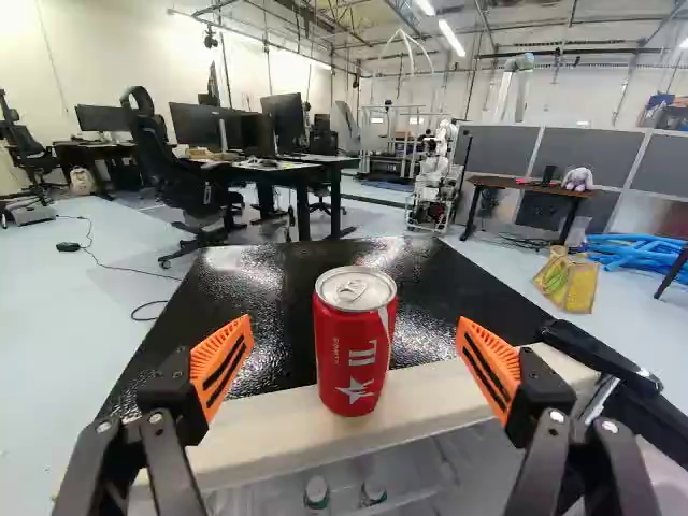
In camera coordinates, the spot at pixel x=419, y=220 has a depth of 308 centimeters.
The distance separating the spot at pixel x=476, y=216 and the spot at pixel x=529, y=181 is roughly 66 centimeters.
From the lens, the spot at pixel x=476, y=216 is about 324 centimeters away.
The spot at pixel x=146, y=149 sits 154 centimeters from the camera.
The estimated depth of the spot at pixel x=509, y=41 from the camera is 575 centimeters.
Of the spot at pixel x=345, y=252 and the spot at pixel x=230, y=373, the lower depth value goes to the spot at pixel x=230, y=373.
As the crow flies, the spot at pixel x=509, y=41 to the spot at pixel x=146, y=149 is 781 centimeters.
